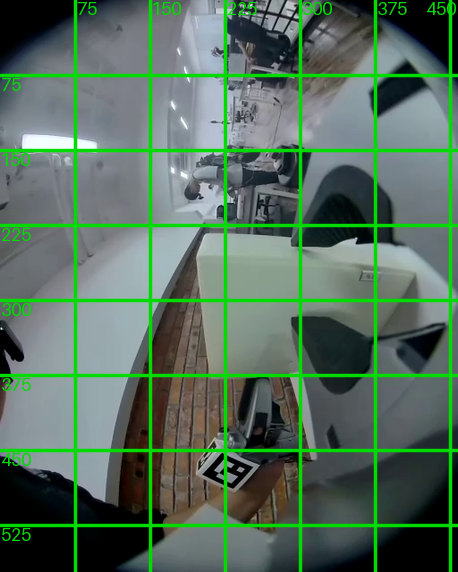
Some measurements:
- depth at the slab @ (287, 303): 0.10 metres
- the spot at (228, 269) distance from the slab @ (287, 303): 0.05 metres
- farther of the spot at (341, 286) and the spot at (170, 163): The spot at (170, 163)
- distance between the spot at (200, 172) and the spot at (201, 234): 1.08 metres
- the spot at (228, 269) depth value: 0.09 metres
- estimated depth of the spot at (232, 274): 0.09 metres
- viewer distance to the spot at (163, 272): 1.03 metres
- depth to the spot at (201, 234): 2.27 metres
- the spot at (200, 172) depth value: 1.29 metres
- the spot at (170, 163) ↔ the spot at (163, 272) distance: 2.57 metres
